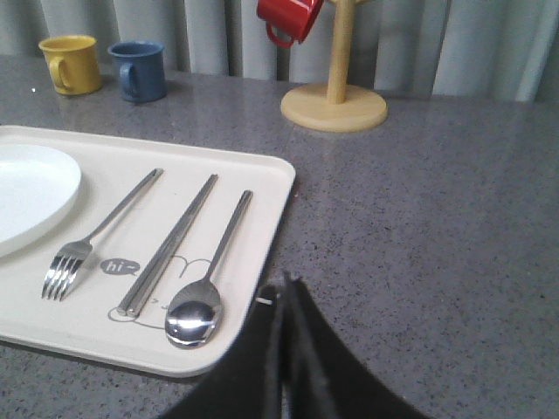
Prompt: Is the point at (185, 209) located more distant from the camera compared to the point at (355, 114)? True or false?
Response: False

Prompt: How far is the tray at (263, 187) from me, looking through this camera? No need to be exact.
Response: 438 millimetres

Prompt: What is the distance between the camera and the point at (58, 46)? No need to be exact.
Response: 638 millimetres

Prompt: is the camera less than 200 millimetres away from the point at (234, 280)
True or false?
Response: False

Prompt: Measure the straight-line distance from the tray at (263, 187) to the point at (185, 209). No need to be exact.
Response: 82 millimetres

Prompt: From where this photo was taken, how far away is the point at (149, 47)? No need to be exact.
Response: 626 millimetres

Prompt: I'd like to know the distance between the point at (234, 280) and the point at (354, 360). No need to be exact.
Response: 260 millimetres

